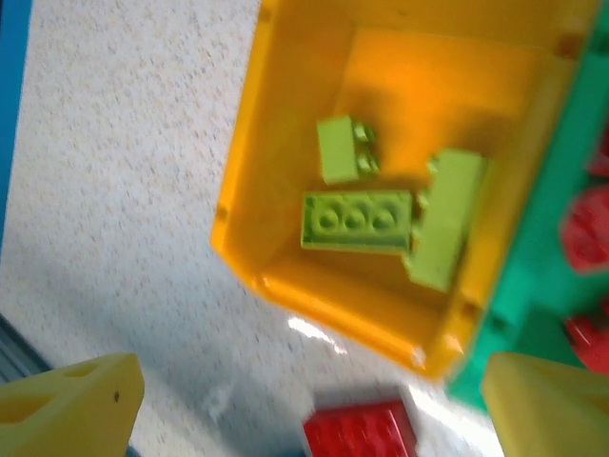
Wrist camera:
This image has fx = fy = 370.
The red brick @ x=362, y=430 sits 15.3 centimetres from the gripper's fingertips.
To line up on the green bin @ x=547, y=248, the camera view shows the gripper should go up.
Centering the tool tip on the green bin @ x=547, y=248 calls for a sideways translation of 7.4 centimetres to the right.
Counting only the direction the gripper points, the green bin @ x=547, y=248 is ahead of the jaw tips by 3.3 centimetres.
